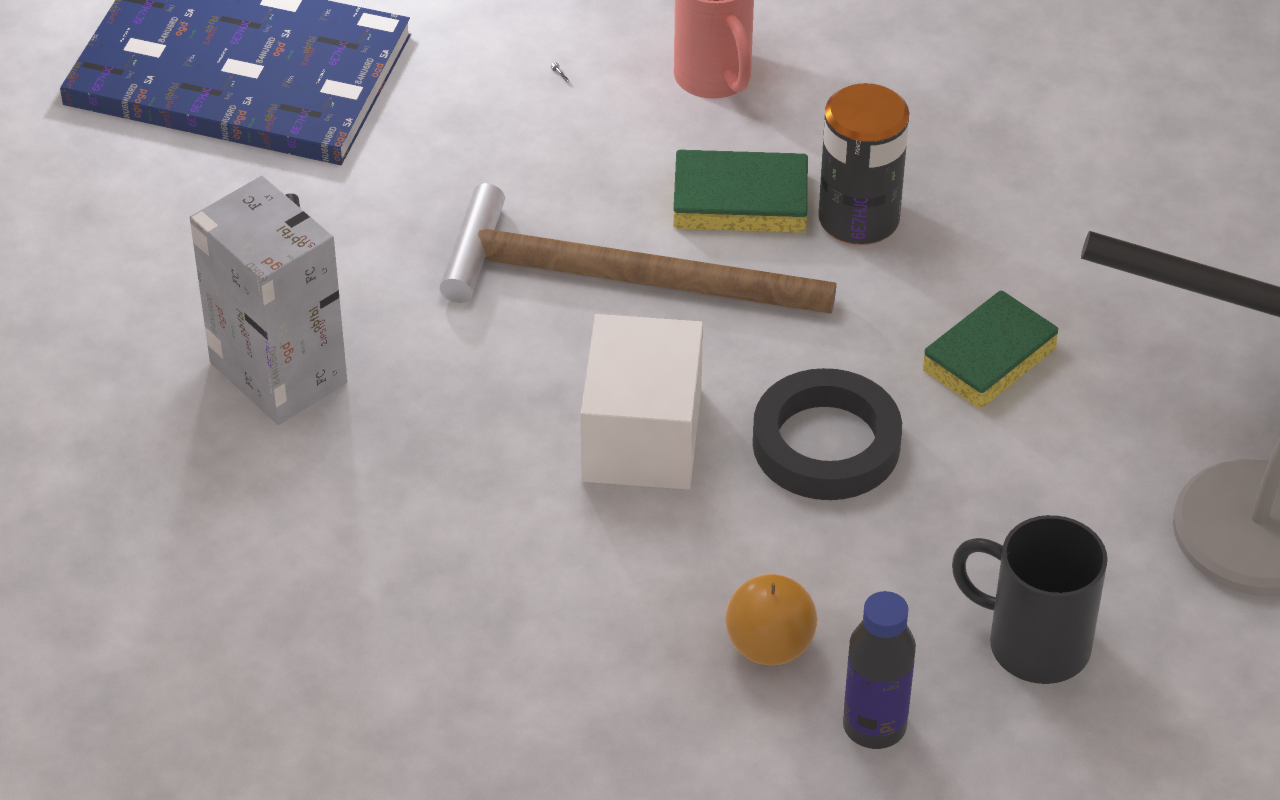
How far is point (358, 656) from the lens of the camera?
2288 mm

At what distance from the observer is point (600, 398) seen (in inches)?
92.61

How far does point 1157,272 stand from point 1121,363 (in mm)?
131

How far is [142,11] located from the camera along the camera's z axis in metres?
2.728

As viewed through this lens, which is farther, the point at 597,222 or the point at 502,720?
the point at 597,222

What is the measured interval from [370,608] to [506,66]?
59.3cm

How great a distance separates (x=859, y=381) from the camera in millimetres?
2437

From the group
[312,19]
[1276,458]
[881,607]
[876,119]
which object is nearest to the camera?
[881,607]

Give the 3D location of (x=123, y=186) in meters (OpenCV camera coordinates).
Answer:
(-0.422, -0.175, 2.612)

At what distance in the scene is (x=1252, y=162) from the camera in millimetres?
2637

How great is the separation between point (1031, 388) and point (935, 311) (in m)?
0.107

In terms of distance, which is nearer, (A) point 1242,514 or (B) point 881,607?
(B) point 881,607

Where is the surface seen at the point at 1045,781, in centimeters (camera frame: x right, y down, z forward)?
(28.1, 26.5, 221.7)

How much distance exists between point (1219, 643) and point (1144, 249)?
30.0cm

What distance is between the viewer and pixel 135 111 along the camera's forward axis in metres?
2.656

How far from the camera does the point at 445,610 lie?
2316 mm

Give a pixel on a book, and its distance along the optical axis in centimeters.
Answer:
[242, 70], 267.8 centimeters

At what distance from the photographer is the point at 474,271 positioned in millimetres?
2519
